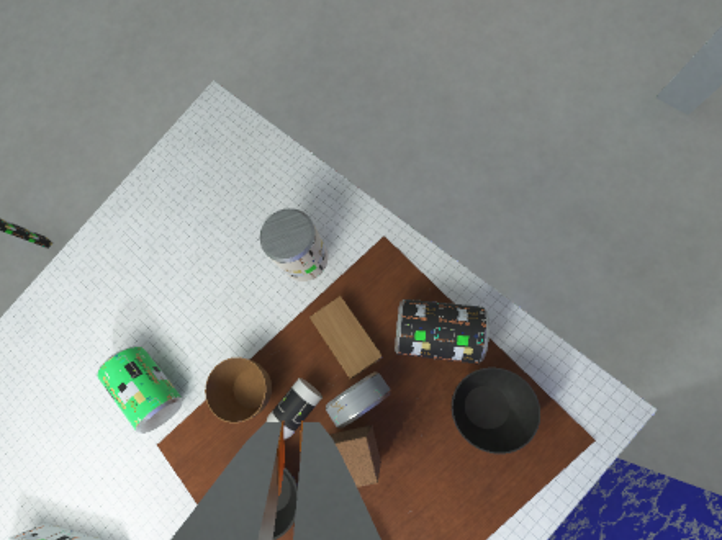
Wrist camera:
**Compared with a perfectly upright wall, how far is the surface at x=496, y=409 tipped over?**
90°.

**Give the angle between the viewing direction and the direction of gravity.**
16°.

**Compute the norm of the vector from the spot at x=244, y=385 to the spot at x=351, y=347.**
0.172 m.

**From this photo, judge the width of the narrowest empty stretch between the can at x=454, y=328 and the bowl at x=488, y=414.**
0.007 m.

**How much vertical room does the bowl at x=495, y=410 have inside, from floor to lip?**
0.046 m.

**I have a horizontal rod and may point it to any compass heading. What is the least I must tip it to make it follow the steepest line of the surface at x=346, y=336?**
0°.

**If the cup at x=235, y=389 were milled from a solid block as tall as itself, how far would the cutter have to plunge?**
0.063 m.

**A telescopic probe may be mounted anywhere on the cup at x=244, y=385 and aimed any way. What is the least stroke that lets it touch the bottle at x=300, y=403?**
0.011 m.

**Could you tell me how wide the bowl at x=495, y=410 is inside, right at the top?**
0.098 m.

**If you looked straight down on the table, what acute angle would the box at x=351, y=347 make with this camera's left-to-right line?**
55°.

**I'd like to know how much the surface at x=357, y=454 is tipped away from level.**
0°.

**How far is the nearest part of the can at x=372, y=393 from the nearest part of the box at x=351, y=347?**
0.012 m.

